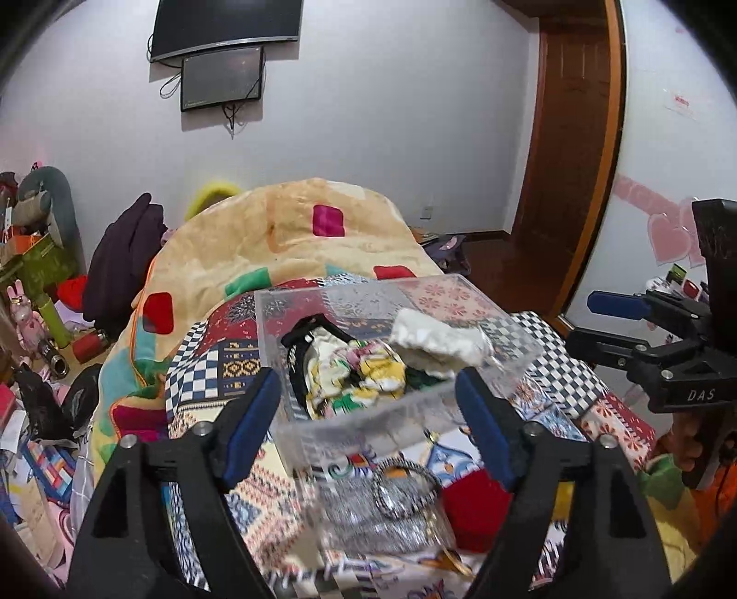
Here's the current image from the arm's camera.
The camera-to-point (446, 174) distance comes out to 1.72 m.
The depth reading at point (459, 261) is 1.62 m.
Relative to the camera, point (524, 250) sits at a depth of 2.06 m.
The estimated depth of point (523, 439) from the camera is 0.07 m.
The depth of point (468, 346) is 0.24 m.
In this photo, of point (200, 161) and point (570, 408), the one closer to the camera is point (570, 408).
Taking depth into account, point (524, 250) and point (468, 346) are 2.22 m apart.
